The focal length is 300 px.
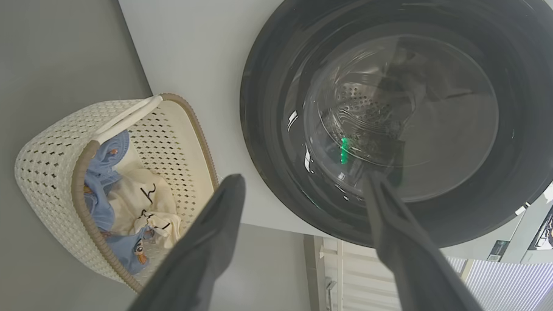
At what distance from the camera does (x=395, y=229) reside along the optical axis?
8.2cm

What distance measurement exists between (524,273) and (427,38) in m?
1.769

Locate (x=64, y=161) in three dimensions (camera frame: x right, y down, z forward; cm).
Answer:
(-23.2, 0.6, 35.8)

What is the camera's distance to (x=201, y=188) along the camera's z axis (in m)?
0.584

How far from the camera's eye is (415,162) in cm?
49.3

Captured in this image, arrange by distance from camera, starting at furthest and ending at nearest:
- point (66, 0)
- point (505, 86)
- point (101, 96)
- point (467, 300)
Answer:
point (101, 96) > point (66, 0) > point (505, 86) > point (467, 300)

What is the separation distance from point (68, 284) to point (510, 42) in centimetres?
66.6

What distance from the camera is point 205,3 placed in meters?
0.407

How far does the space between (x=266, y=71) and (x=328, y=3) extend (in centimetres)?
12.5

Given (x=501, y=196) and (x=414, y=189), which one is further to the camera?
(x=414, y=189)

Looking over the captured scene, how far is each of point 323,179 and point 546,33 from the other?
14.35 inches

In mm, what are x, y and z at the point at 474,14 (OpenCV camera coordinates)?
(217, -154, 294)

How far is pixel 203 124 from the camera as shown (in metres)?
0.550

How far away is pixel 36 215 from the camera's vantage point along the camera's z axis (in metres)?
0.420

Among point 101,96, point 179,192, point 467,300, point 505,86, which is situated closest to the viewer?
point 467,300

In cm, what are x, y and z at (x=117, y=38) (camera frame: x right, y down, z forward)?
(-25.2, -18.5, 49.0)

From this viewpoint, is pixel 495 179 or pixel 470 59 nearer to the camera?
pixel 470 59

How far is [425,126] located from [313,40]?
235mm

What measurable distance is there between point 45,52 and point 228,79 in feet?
0.757

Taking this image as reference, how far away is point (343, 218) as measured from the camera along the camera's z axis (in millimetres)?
540

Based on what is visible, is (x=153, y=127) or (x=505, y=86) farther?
(x=153, y=127)

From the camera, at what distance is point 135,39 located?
0.483 meters

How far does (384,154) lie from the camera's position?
0.516 m
